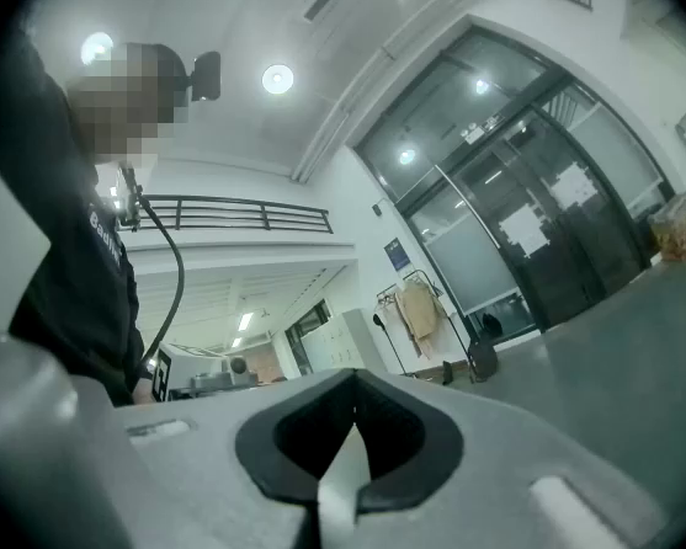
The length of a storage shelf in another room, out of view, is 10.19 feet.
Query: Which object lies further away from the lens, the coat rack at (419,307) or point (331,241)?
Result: Point (331,241).
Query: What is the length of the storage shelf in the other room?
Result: The storage shelf is 10.19 feet long.
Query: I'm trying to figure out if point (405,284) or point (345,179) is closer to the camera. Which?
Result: Point (405,284).
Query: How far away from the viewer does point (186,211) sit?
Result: 2.08 meters.
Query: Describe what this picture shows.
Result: A wide-angle view from a gripper shows a person in dark clothing at the left of a white-walled indoor space, with a clothes rack, glass doors and an upper-level railing behind.
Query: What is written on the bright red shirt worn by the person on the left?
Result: The clothing is black, not red.
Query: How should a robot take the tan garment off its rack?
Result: Grip it gently near the hanger and lift it clear of the rail without pulling the rack over.
